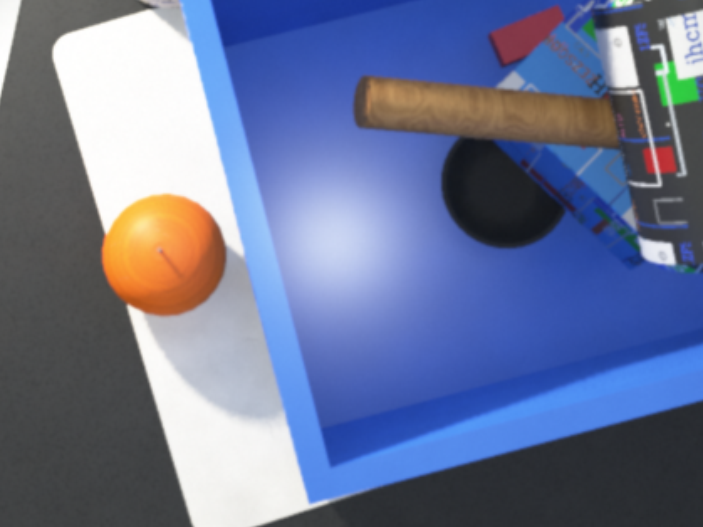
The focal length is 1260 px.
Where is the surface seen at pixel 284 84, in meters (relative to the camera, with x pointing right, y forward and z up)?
(-0.041, 0.759, 0.108)

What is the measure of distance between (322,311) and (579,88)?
0.655 ft

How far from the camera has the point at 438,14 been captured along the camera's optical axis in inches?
30.25

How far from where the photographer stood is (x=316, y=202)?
0.76 metres

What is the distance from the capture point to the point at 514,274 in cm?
76.2

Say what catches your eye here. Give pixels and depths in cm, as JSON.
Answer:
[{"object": "block", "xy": [524, 36], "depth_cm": 76.0}, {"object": "bowl", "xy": [495, 197], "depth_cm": 76.0}]

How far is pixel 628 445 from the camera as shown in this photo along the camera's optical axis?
764 millimetres

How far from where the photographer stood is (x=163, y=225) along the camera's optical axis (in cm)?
68.9

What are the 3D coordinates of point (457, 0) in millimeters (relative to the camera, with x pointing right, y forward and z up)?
(65, 770, 161)

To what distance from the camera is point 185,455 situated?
29.31 inches

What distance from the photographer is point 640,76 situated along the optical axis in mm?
584

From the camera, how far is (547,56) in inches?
26.72

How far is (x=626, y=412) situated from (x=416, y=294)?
0.23 meters
